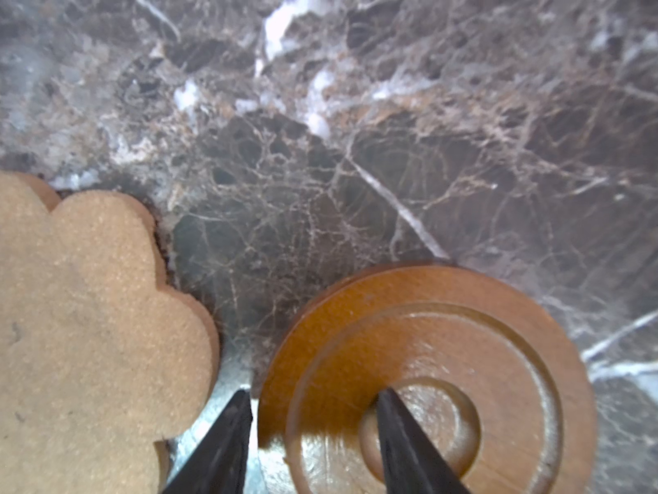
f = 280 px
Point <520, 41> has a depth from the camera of 3.5 in.
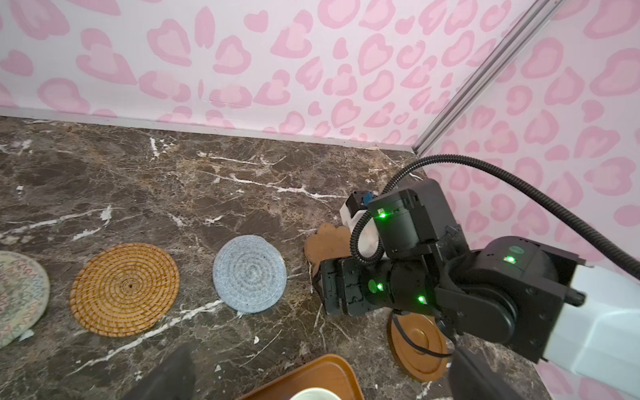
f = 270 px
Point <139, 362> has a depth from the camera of 11.4 in.
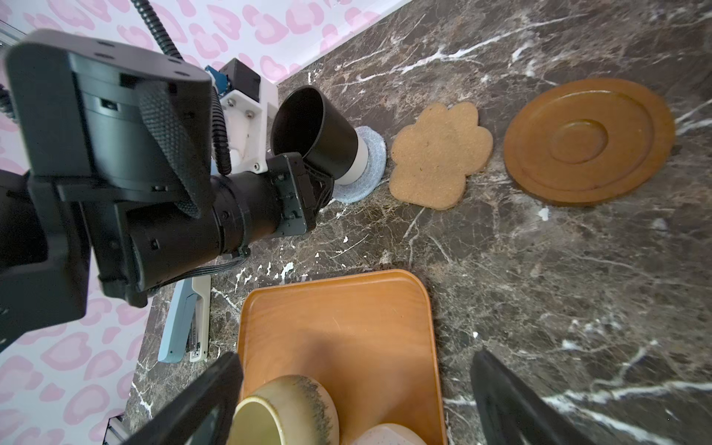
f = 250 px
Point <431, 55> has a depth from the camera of 13.3 in.
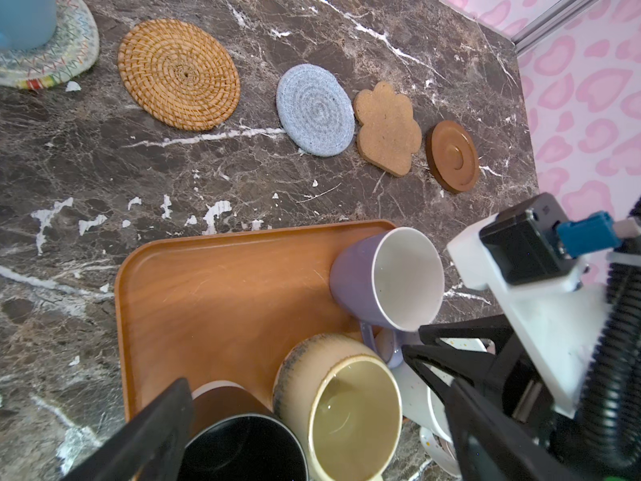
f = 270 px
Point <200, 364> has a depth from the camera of 9.2 in.
